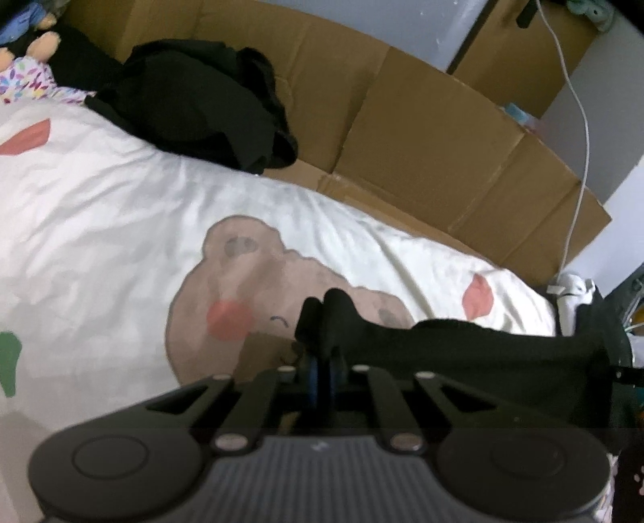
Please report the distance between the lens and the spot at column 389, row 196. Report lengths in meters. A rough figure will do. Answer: 0.43 m
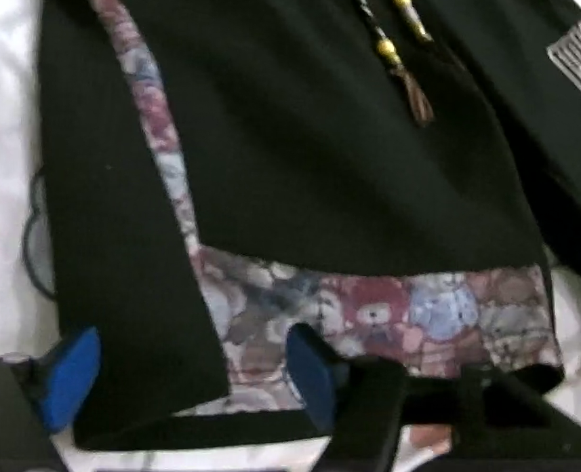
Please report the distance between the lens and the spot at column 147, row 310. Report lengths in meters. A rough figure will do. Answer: 0.20 m
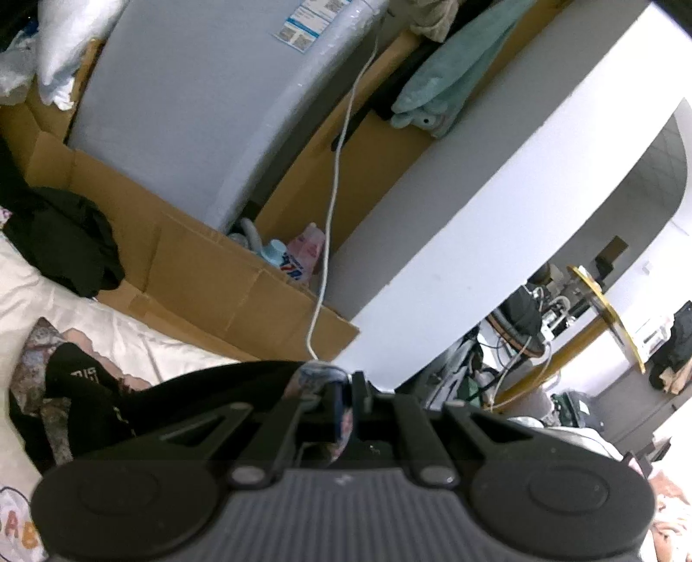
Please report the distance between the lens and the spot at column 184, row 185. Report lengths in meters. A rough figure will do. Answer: 0.53 m
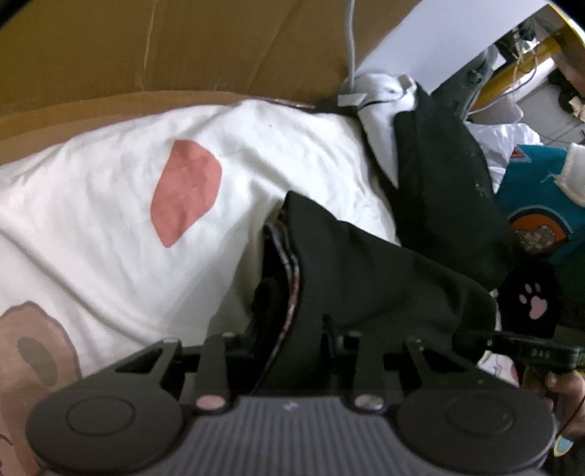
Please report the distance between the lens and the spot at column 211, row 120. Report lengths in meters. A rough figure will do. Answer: 0.19 m
